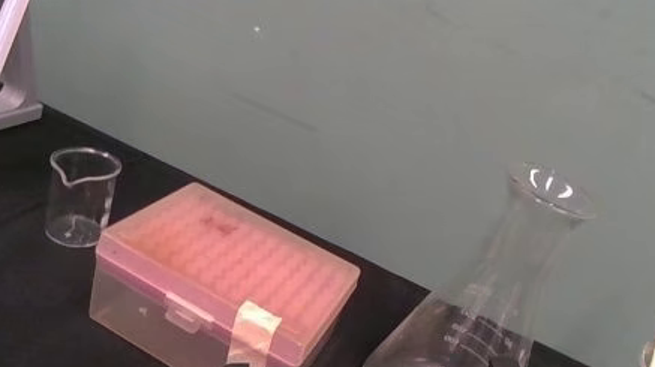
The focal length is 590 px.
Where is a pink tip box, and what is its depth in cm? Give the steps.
Pixel: (195, 255)
Endpoints: (169, 364), (255, 215)
Span in pixels = √((255 - 169)² + (364 - 215)²) = 172 px
Physical span ≈ 9.3 cm
Depth = focal length × physical span / span in pixels = 590 × 9.3 / 172 = 31.9 cm
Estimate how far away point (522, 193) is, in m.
0.26
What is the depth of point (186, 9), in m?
0.71
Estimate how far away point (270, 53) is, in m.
0.69
